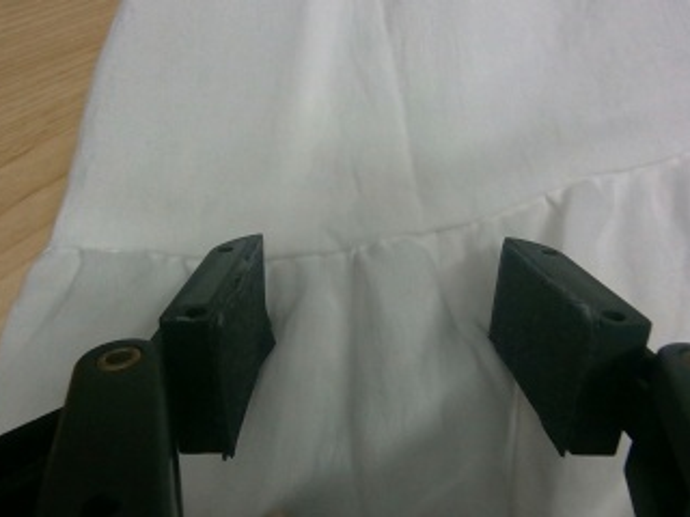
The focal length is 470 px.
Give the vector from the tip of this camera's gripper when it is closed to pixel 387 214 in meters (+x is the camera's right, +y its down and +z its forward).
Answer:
(0.003, -0.019, 0.006)

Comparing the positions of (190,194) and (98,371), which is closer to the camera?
(98,371)

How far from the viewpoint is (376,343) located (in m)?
0.10

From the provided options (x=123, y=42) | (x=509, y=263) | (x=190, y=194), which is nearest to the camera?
(x=509, y=263)

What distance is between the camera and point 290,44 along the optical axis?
14.6 centimetres

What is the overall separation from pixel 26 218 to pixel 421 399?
4.33 inches

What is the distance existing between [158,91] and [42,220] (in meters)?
0.05

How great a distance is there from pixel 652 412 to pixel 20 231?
141 millimetres

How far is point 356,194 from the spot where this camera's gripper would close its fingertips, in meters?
0.03

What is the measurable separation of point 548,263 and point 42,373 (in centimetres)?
10.1

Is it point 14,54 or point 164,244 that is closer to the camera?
point 164,244

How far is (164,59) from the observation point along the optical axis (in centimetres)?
14.0

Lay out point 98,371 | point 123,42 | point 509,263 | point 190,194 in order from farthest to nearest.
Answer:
point 123,42 → point 190,194 → point 509,263 → point 98,371

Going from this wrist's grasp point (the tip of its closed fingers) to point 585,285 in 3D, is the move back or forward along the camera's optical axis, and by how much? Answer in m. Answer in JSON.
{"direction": "back", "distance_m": 0.034}

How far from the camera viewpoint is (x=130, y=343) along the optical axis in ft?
0.23

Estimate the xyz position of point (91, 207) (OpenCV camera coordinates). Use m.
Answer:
(-0.060, -0.012, 0.110)

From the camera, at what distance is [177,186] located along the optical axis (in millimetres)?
119

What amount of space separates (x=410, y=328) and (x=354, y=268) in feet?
0.06

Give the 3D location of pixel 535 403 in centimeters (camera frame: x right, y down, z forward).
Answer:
(3.5, 2.6, 8.5)

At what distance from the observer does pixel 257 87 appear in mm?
138

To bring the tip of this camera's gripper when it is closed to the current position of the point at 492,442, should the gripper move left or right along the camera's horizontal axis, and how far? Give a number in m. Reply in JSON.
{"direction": "right", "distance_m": 0.021}

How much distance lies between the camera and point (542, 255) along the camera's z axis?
0.09 meters

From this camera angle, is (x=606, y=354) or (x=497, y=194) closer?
(x=606, y=354)

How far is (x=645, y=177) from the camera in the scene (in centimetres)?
13.0

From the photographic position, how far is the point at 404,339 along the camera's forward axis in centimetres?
9.9

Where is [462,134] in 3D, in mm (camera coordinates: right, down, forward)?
(34, -35, 134)

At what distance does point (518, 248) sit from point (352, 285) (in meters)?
0.04
